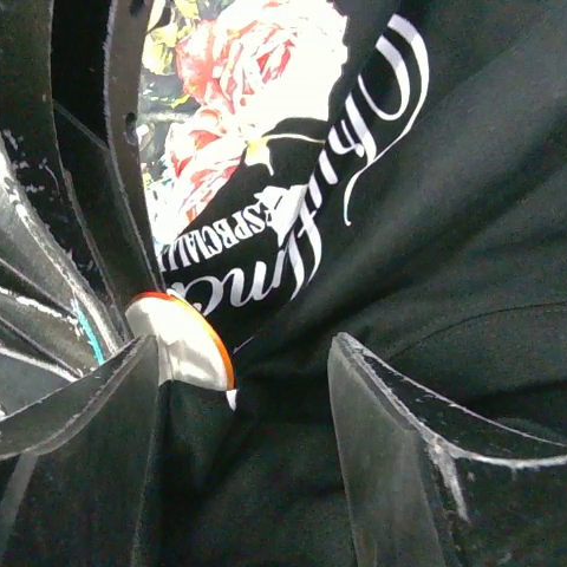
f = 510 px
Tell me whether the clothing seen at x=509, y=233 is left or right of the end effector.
Right
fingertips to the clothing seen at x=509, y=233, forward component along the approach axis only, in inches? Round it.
1in
